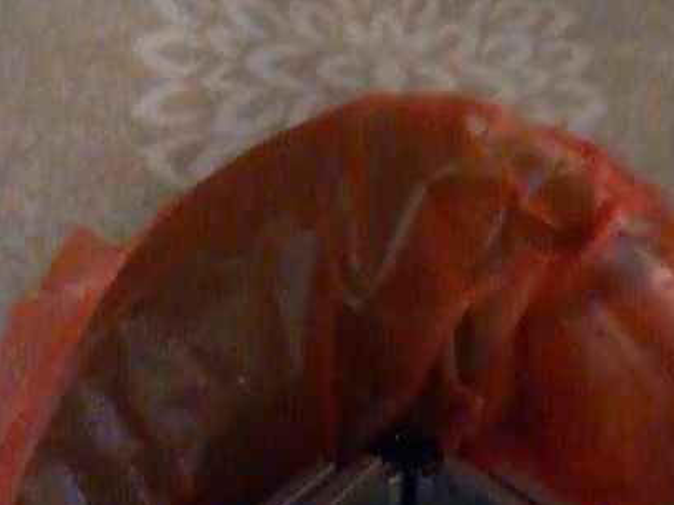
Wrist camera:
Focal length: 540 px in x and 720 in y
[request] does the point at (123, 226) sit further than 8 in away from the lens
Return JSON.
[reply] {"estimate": true}
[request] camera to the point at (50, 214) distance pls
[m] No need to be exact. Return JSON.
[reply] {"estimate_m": 0.43}
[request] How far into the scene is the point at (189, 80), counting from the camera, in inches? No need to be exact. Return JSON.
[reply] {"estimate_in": 19}
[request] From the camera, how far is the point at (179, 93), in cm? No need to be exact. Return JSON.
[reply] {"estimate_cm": 48}
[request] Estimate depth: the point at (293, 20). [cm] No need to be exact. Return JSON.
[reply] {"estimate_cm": 52}
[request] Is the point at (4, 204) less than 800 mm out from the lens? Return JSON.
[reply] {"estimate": true}
